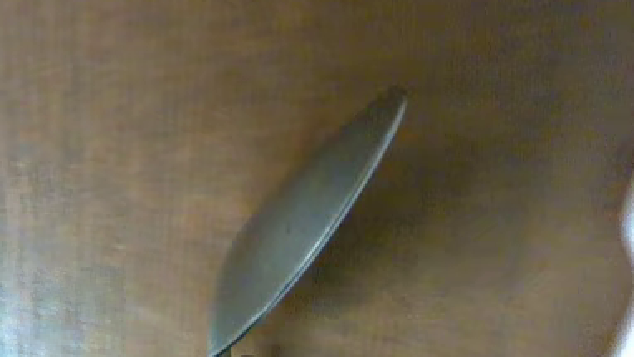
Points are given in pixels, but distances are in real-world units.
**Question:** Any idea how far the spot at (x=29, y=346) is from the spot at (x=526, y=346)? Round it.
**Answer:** Around 0.10 metres.

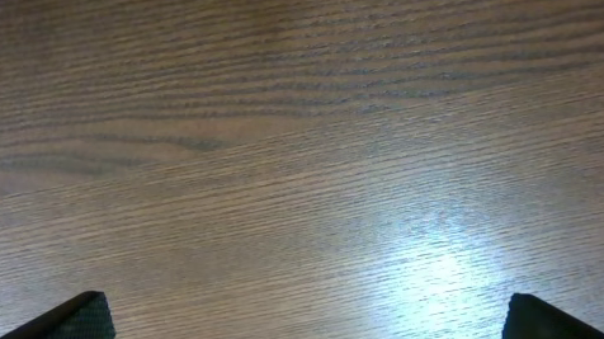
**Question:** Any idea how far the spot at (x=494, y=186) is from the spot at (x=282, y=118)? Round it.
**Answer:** Around 0.11 metres.

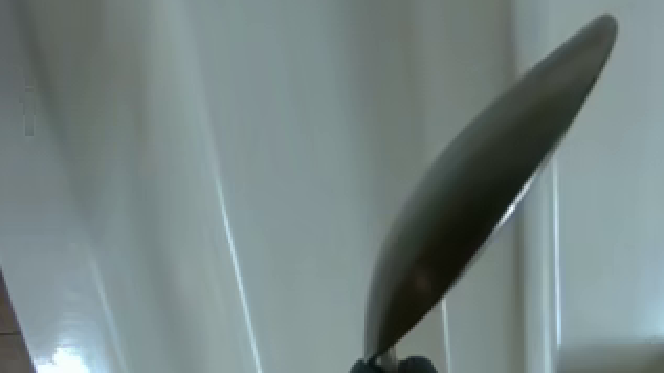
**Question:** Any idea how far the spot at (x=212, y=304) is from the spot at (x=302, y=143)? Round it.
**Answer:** Around 0.05 metres.

